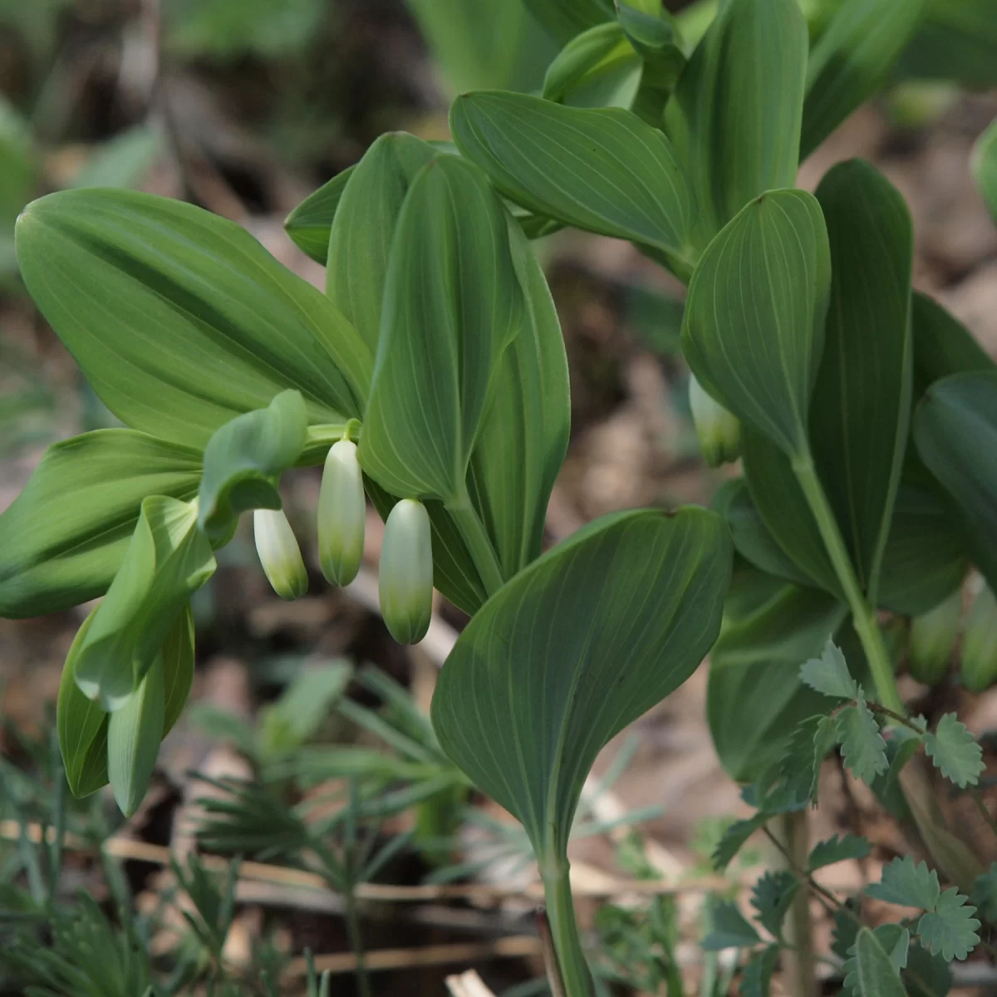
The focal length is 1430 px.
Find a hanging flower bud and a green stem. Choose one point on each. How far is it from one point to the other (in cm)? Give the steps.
Hanging flower bud: pixel (407, 572), depth ≈ 20.2 cm
Green stem: pixel (851, 584), depth ≈ 22.8 cm
Difference in the image plane ≈ 6.9 cm
Depth difference = 22.8 − 20.2 = 2.6 cm
Distance = √(difference in the image plane² + depth difference²) = √(6.9² + 2.6²) = 7.4 cm
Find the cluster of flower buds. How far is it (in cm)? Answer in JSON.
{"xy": [349, 547], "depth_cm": 20.1}
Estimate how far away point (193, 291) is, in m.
0.208
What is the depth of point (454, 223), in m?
0.197
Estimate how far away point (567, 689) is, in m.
0.211
